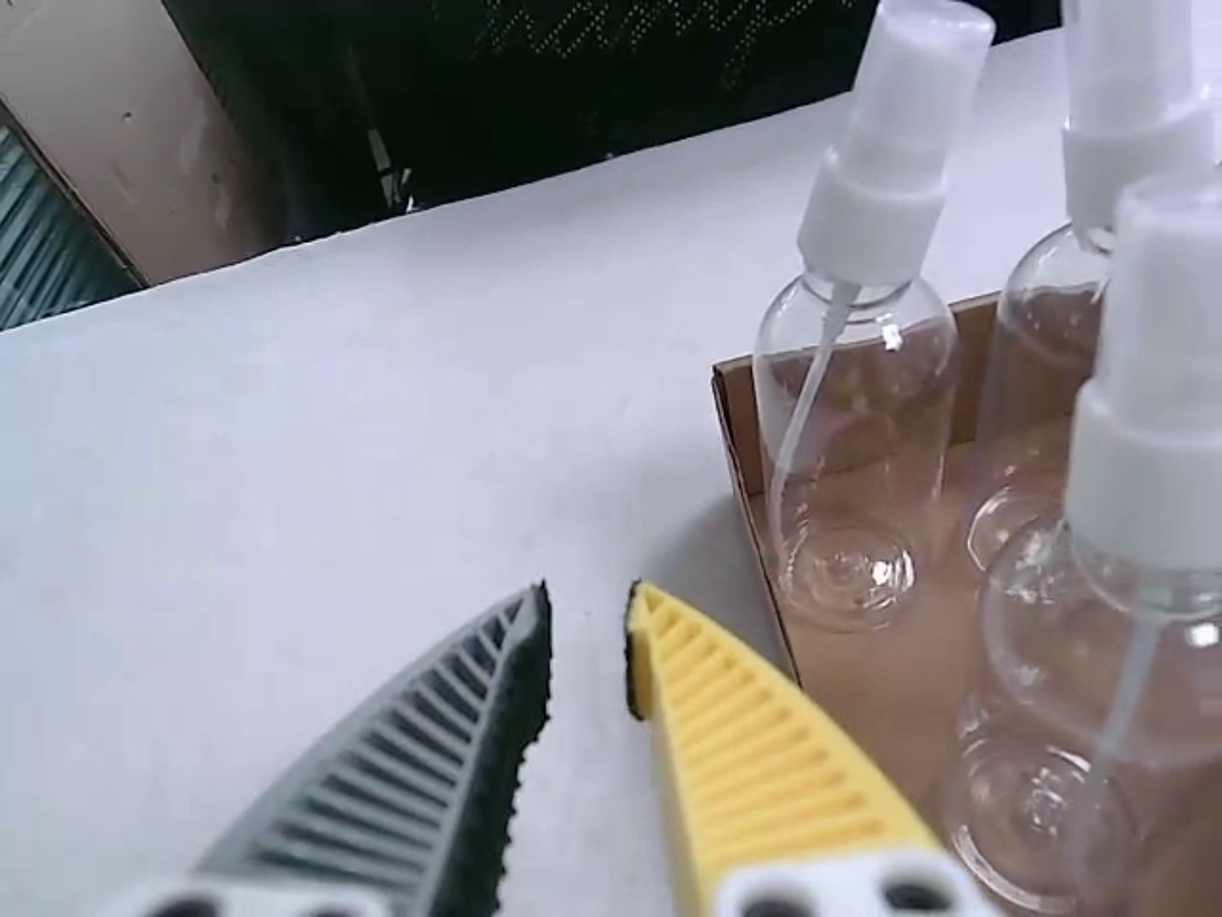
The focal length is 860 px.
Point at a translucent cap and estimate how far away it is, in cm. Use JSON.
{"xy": [881, 186], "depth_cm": 13.8}
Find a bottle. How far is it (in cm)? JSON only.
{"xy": [860, 319], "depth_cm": 15.3}
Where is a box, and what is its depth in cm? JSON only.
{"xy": [892, 682], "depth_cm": 21.8}
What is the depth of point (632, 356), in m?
0.314
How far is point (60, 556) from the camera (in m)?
0.307
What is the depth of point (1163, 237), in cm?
8.4
